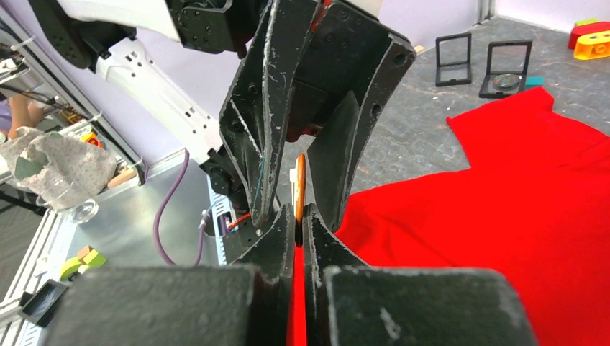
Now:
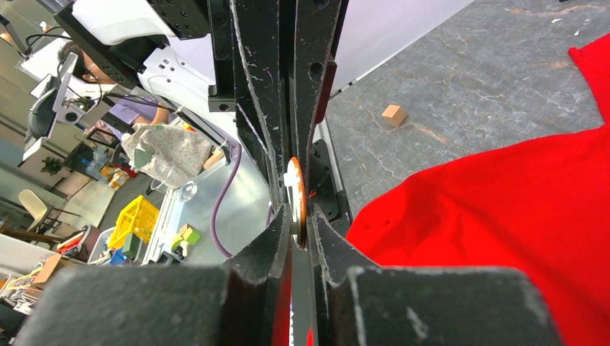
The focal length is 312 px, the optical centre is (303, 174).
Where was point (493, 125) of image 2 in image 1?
[403, 163]
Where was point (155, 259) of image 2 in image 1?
[30, 291]
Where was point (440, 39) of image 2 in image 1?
hidden
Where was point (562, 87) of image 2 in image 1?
[444, 141]
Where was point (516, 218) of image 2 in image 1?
[427, 228]
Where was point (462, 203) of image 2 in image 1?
[388, 218]
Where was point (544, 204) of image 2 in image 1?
[443, 218]
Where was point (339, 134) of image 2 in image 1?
hidden
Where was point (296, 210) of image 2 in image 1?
moved
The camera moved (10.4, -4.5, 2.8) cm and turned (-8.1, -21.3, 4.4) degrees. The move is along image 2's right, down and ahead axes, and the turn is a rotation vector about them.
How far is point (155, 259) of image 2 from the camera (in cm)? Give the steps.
In image 1: (30, 291)
Lens distortion: small
Without the rotation = (30, 291) rotated by (8.1, 21.3, -4.4) degrees = (202, 237)
Disparity in x = 202 - 155 = 47 px
Pixels from centre = 202 - 303 = -101 px
Depth = (focal length · move right - pixels from centre · move ahead) / disparity = (312 · 10.4 - (-101) · 2.8) / 47 = (3244.8 - (-282.8)) / 47 = 3527.6 / 47 = 75.1 cm
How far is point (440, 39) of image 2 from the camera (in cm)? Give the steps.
In image 1: hidden, so can't triangulate
Estimated depth ≈ 58.6 cm
